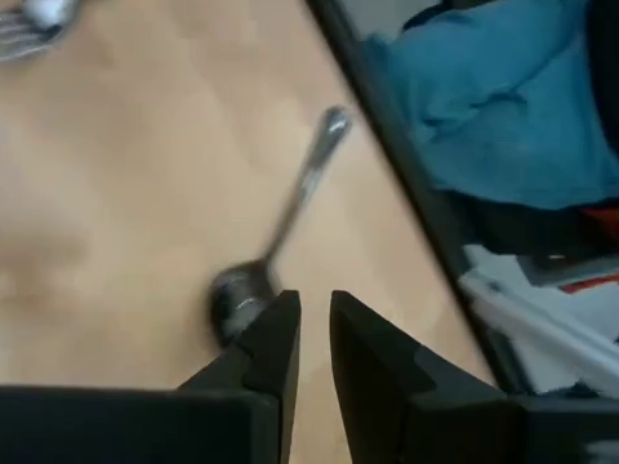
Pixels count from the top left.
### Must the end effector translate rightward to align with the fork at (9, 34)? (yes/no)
No

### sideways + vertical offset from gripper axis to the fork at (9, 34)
Left by 145 mm, up by 80 mm

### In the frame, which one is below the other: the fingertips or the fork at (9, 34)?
The fingertips

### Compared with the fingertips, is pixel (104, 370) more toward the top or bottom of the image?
Bottom

